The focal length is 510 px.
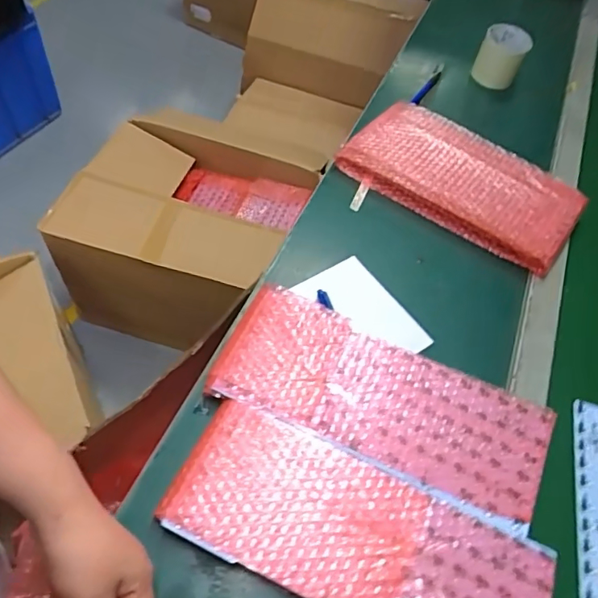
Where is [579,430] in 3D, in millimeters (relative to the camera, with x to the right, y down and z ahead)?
(295, 138, 534)

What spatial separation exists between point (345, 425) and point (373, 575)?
0.413 feet

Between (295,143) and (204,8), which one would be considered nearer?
(295,143)

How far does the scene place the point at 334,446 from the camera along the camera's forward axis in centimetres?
46.5

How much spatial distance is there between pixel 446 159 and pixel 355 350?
0.349m

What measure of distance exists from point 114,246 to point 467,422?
0.836 m

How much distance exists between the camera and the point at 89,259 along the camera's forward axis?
1.132 meters

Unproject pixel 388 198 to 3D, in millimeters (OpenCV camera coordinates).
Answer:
(124, -139, 702)

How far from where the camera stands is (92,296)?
1.281 m

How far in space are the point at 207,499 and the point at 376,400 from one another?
17.8 centimetres

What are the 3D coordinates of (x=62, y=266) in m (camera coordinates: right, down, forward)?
(-0.566, -0.078, 1.217)

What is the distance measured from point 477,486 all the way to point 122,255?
0.860 meters

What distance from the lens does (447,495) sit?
0.452 m

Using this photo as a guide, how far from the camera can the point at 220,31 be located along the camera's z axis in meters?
2.190

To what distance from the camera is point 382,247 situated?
67.8 centimetres

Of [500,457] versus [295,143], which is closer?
[500,457]

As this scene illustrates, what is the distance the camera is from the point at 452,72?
3.012ft

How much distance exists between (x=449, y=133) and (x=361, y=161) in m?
0.150

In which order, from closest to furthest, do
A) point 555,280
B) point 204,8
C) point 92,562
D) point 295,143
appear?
point 92,562, point 555,280, point 295,143, point 204,8

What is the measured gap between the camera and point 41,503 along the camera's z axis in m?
0.342

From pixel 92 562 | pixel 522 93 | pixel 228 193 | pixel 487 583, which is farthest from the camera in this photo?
pixel 228 193

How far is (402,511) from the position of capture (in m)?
0.435
